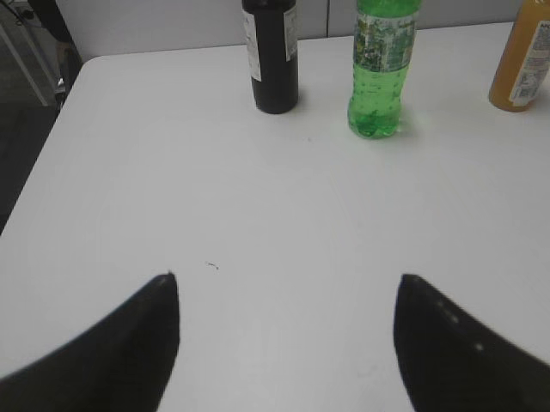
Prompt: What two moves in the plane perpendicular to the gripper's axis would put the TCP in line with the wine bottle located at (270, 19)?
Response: Left: 12 millimetres and up: 88 millimetres.

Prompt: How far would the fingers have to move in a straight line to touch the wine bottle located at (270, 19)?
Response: 379 millimetres.

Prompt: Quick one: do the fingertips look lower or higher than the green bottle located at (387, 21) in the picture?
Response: Lower.

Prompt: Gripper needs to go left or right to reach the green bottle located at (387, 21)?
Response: Right.

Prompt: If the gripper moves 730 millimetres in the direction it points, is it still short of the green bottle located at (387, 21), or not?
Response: Nope.

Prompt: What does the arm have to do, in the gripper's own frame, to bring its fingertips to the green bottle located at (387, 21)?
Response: Right: 93 millimetres, up: 84 millimetres and forward: 307 millimetres.

